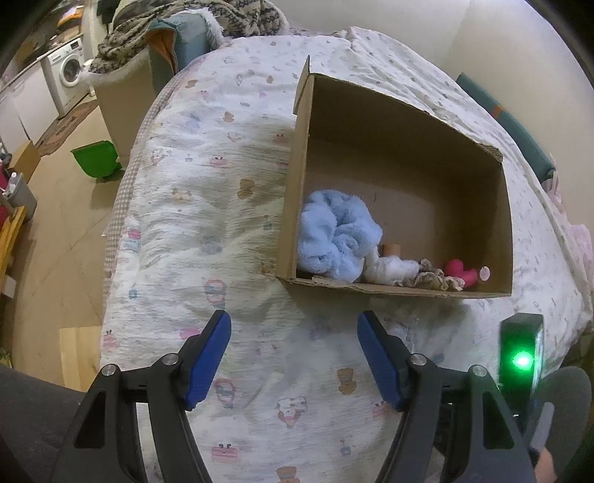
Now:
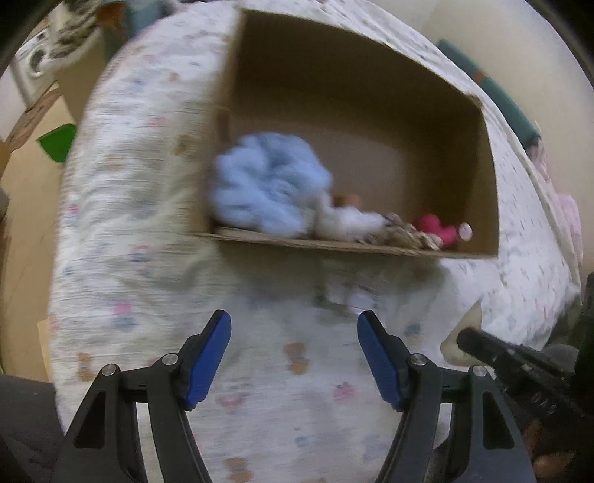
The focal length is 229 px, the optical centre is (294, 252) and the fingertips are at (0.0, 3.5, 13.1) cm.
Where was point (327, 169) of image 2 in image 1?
[378, 225]
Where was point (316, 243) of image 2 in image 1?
[366, 286]
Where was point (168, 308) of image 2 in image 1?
[239, 336]
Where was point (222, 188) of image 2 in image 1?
[304, 241]
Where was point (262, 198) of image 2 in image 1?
[334, 250]
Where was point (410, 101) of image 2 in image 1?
[442, 158]
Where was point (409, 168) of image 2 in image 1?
[439, 218]
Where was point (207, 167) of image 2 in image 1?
[294, 222]
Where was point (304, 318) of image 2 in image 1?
[353, 347]
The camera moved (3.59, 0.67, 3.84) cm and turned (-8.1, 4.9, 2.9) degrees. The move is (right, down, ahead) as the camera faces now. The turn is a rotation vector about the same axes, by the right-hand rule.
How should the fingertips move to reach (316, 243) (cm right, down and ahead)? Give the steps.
Same point in image 1: (366, 286)
Lens distortion: too large to triangulate
Estimated depth ≈ 12.1 cm
Right of the camera = (x − centre x) × depth / focal length = (316 − 294) × 12.1 / 229 = 1.2 cm
Down from the camera = (y − centre y) × depth / focal length = (243 − 252) × 12.1 / 229 = -0.5 cm
From the fingertips = (right, down, depth) − fingertips = (1.2, -0.5, 12.1) − (0.0, 3.5, 13.1) = (1.2, -4.0, -1.0) cm
Would the fingertips close on that exact spot? no
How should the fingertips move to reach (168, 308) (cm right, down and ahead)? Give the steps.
Same point in image 1: (239, 336)
Lens distortion: too large to triangulate
Estimated depth ≈ 15.7 cm
Right of the camera ≈ -9.8 cm
Down from the camera ≈ 4.4 cm
From the fingertips = (right, down, depth) − fingertips = (-9.8, 4.4, 15.7) − (0.0, 3.5, 13.1) = (-9.8, 0.9, 2.6) cm
Would the fingertips close on that exact spot? no
